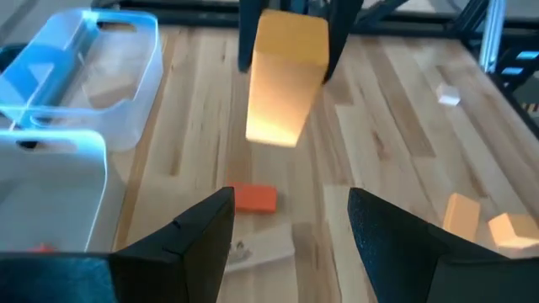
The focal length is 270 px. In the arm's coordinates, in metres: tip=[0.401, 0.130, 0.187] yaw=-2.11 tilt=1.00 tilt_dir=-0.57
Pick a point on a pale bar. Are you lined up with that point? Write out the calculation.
Pale bar: pixel (262, 247)
Where the gripper would land if lowered vertically: (272, 295)
Offset right in the image ~ -0.011 m
Offset up in the image ~ 0.046 m
Image right, in the arm's axes = (cos(yaw), sin(yaw)) = (cos(-2.11), sin(-2.11)) = (-0.513, -0.858)
Image up, in the arm's axes = (-sin(yaw), cos(yaw)) = (0.858, -0.513)
Move = offset right * image right + offset up * image up = -0.011 * (-0.513, -0.858) + 0.046 * (0.858, -0.513) = (0.045, -0.014) m
New position = tip + move = (0.401, 0.130) + (0.045, -0.014) = (0.446, 0.116) m
Length of the move = sqrt(0.045**2 + (-0.014)**2) = 0.047 m
Lined up (within 0.02 m)? 0.047 >= 0.02, so no
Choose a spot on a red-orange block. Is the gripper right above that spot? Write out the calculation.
Red-orange block: pixel (255, 198)
Where the gripper would land if lowered vertically: (272, 295)
Offset right in the image ~ -0.019 m
Offset up in the image ~ 0.097 m
Image right, in the arm's axes = (cos(yaw), sin(yaw)) = (cos(-2.11), sin(-2.11)) = (-0.513, -0.858)
Image up, in the arm's axes = (-sin(yaw), cos(yaw)) = (0.858, -0.513)
Move = offset right * image right + offset up * image up = -0.019 * (-0.513, -0.858) + 0.097 * (0.858, -0.513) = (0.093, -0.033) m
New position = tip + move = (0.401, 0.130) + (0.093, -0.033) = (0.494, 0.097) m
Length of the move = sqrt(0.093**2 + (-0.033)**2) = 0.099 m
Lined up (within 0.02 m)? 0.099 >= 0.02, so no
